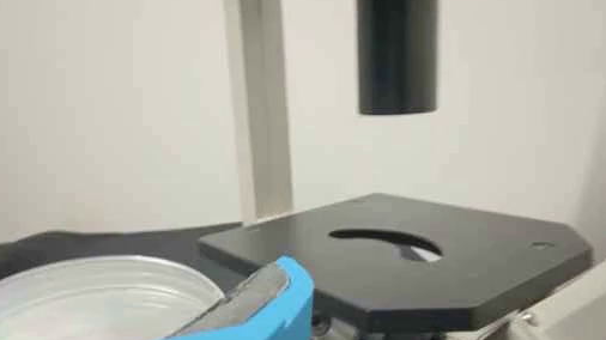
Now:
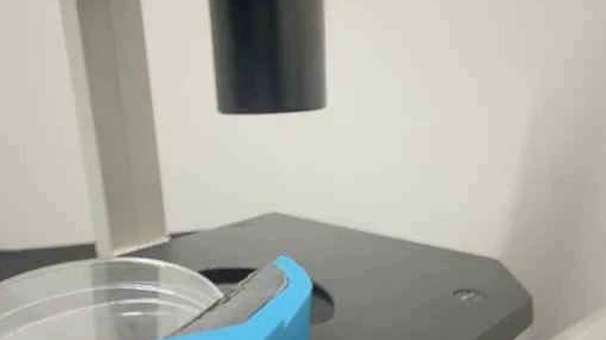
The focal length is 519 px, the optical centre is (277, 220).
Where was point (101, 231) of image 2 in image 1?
[244, 215]
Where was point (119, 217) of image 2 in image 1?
[258, 204]
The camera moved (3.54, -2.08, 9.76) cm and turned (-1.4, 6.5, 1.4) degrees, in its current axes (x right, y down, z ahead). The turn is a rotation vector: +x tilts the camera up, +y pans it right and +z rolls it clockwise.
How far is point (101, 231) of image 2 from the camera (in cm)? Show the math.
In image 1: (244, 215)
Lens distortion: small
With the camera's turn undone = (244, 215) rotated by (1.4, -6.5, -1.4) degrees = (184, 204)
Disparity in x = 184 - 101 = 83 px
Pixels from centre = 184 - 277 = -93 px
Depth = (focal length * move right - pixels from centre * move ahead) / disparity = (519 * 3.54 - (-93) * 9.76) / 83 = (1837.26 - (-907.68)) / 83 = 2744.94 / 83 = 33.1 cm
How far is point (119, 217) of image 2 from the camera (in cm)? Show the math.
In image 1: (258, 204)
Lens distortion: small
With the camera's turn undone = (258, 204) rotated by (1.4, -6.5, -1.4) degrees = (198, 192)
Disparity in x = 198 - 119 = 79 px
Pixels from centre = 198 - 277 = -79 px
Depth = (focal length * move right - pixels from centre * move ahead) / disparity = (519 * 3.54 - (-79) * 9.76) / 79 = (1837.26 - (-771.04)) / 79 = 2608.3 / 79 = 33.0 cm
